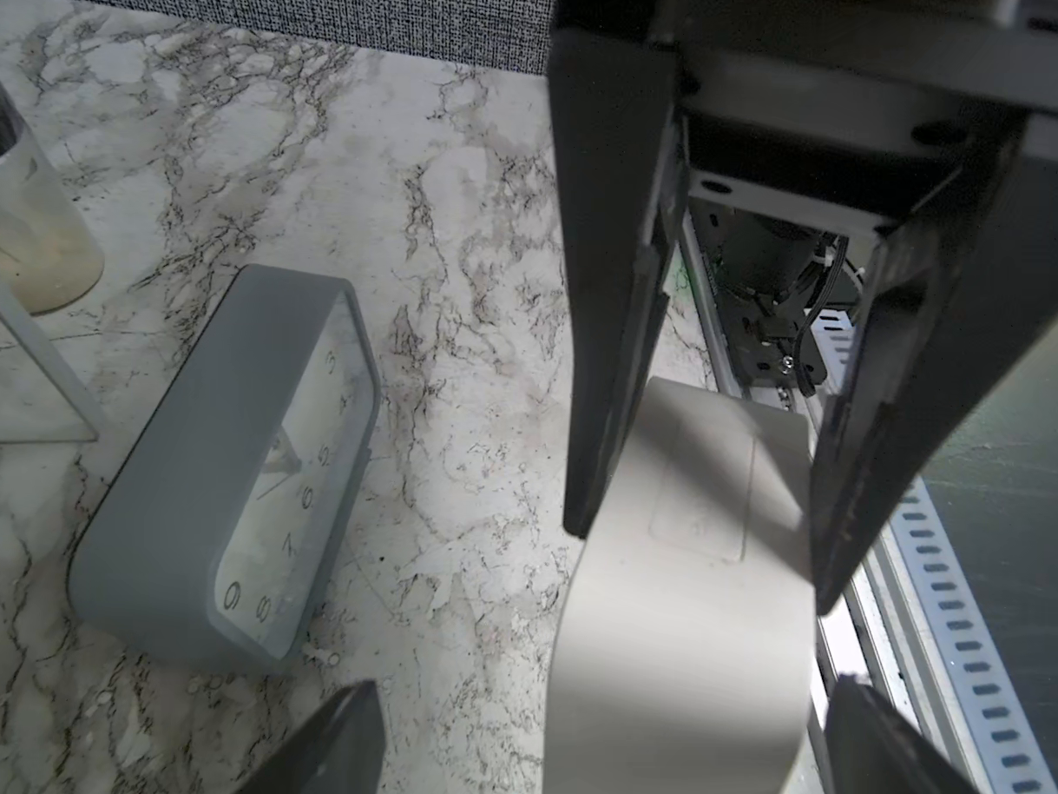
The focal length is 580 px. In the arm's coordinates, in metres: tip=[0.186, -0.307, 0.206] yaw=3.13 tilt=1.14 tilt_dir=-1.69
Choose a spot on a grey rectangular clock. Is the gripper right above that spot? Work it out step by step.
Grey rectangular clock: pixel (209, 543)
Going straight down, the gripper lands at: (582, 724)
Offset right in the image ≈ -0.106 m
Offset up in the image ≈ 0.056 m
Image right, in the arm's axes = (cos(yaw), sin(yaw)) = (cos(3.13), sin(3.13)) = (-1.000, 0.012)
Image up, in the arm's axes = (-sin(yaw), cos(yaw)) = (-0.012, -1.000)
Move = offset right × image right + offset up × image up = -0.106 × (-1.000, 0.012) + 0.056 × (-0.012, -1.000) = (0.105, -0.057) m
Goal = tip + move = (0.186, -0.307) + (0.105, -0.057) = (0.291, -0.364) m
Length of the move = √(0.105² + (-0.057)²) = 0.119 m
Lined up (within 0.02 m)? 0.119 ≥ 0.02, so no
